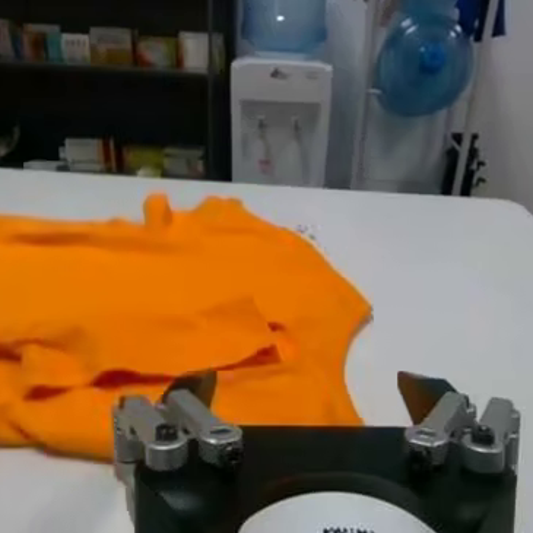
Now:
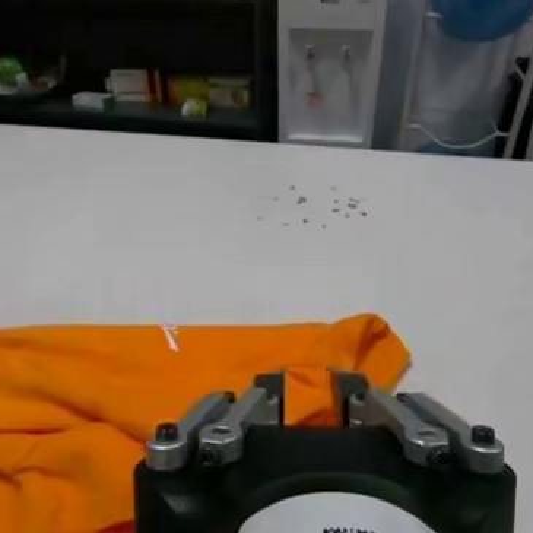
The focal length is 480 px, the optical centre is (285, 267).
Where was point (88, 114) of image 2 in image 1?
hidden
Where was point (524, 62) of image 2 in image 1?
[459, 136]
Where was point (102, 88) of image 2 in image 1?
[56, 156]
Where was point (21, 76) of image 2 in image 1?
out of view
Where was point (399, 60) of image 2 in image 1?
[345, 134]
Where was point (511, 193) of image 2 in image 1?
[456, 223]
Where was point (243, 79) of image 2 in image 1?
[197, 150]
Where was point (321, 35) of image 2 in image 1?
[272, 107]
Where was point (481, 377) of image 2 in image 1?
[440, 377]
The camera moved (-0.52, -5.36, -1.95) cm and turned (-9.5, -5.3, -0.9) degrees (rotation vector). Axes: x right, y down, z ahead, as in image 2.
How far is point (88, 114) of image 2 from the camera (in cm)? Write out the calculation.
Match in image 1: hidden, so can't triangulate
Depth by eye ≈ 169.1 cm
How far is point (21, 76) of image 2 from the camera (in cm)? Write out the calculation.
Match in image 1: out of view, so can't triangulate
Depth by eye ≈ 165.7 cm
